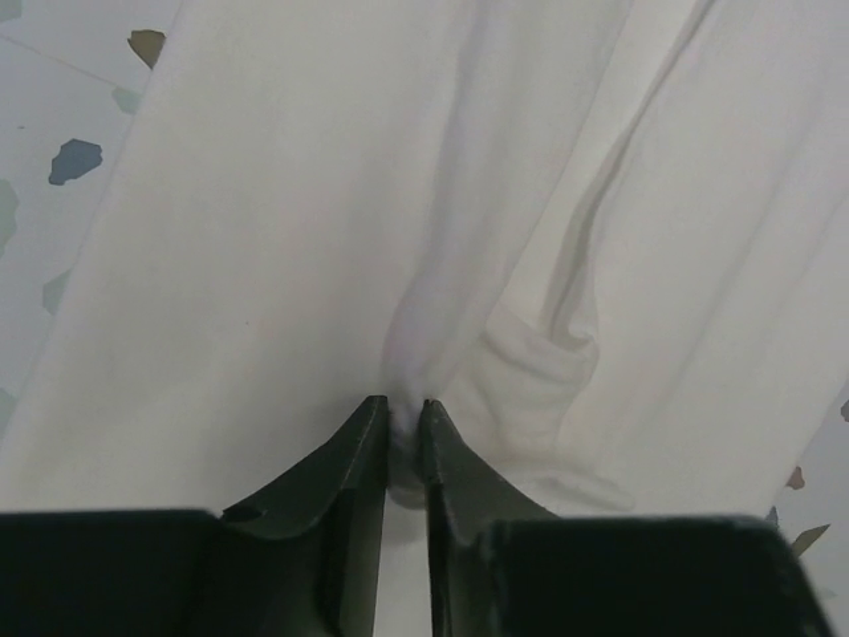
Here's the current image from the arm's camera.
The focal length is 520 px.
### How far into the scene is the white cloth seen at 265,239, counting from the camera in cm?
14.6 cm

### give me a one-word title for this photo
cloth

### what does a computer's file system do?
it organizes how files are stored on a drive and keeps track of where to find them.

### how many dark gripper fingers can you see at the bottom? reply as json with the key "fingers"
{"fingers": 2}

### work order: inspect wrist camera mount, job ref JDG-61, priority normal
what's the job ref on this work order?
the job ref is JDG-61.

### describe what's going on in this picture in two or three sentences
a dark gripper is pinching a fold of white cloth that fills most of the view. the cloth is spread over a pale, speckled surface with grey, green and brown flecks, and it has several creases running up from the pinched spot.

